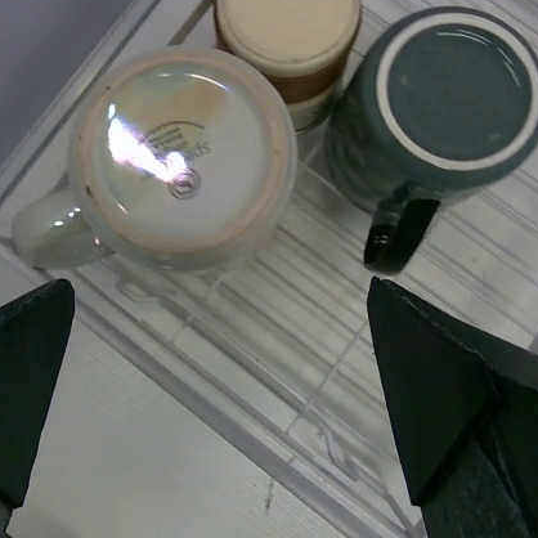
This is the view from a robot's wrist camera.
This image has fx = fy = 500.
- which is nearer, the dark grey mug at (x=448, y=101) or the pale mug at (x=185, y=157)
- The pale mug
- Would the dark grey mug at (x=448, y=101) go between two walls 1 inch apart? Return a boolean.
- False
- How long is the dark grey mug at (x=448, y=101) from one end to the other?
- 4.5 inches
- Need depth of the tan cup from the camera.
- 8.8 inches
